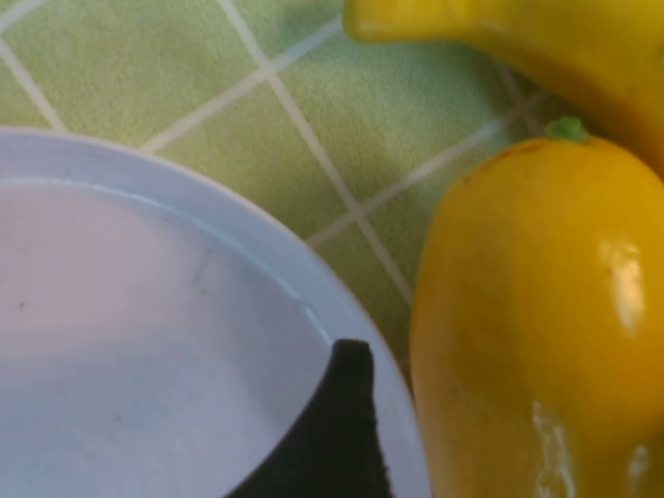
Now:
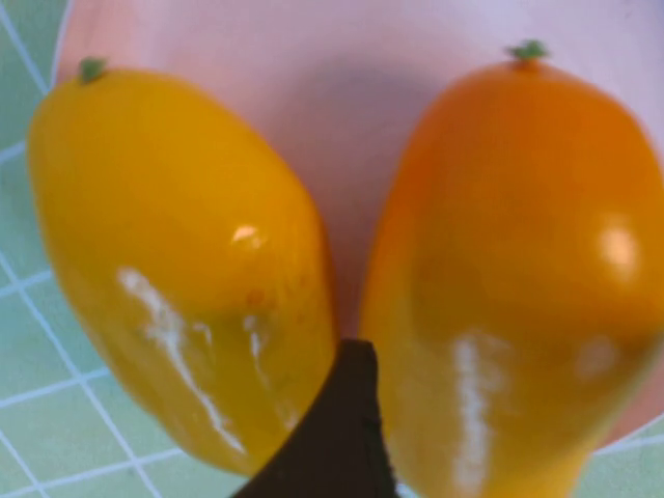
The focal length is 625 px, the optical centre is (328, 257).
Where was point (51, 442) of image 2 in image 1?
out of view
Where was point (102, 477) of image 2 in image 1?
out of view
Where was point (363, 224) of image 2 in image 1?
out of view
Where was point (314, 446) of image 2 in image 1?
on the gripper
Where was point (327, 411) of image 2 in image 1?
on the gripper
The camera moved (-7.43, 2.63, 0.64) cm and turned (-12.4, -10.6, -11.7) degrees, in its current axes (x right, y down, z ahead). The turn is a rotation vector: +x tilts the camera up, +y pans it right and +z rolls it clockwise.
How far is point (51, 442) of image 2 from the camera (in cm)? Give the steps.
Match in image 1: out of view, so can't triangulate
Depth ≈ 23.9 cm
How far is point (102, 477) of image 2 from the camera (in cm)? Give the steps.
Match in image 1: out of view, so can't triangulate
Depth ≈ 24.2 cm
